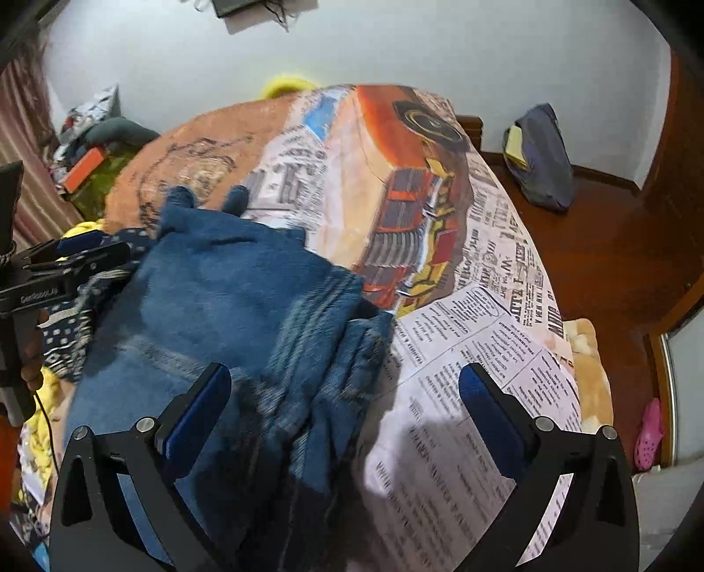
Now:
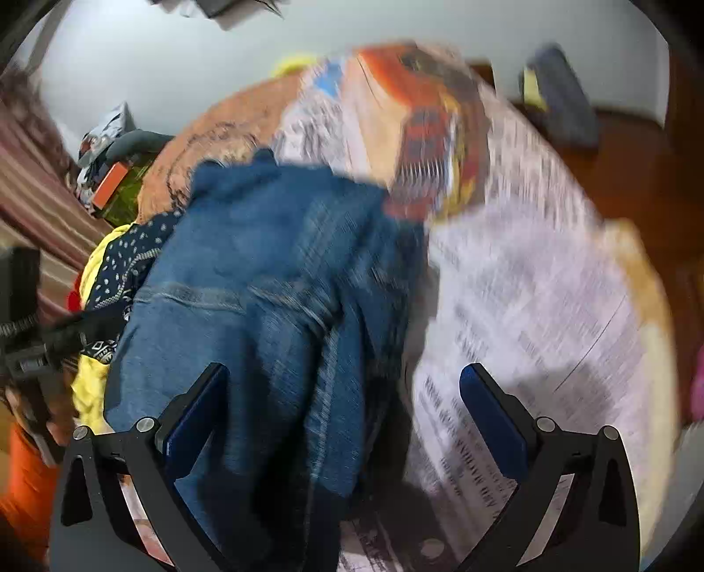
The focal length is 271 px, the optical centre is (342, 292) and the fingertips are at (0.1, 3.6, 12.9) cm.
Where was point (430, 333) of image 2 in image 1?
[385, 423]
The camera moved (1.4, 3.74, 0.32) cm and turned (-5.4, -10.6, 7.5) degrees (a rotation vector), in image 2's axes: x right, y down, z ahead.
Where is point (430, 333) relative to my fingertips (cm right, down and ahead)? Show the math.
Match in image 1: (385, 423)
Lens distortion: too large to triangulate
Depth ≈ 14.8 cm
Right of the camera ≈ 5.0 cm
Down from the camera ≈ 2.3 cm
Offset = (right, down, depth) - fingertips = (5.0, 2.3, 14.8) - (0.1, 3.6, 12.9) = (4.9, -1.3, 1.9) cm
Is that point where the fingertips would close? no
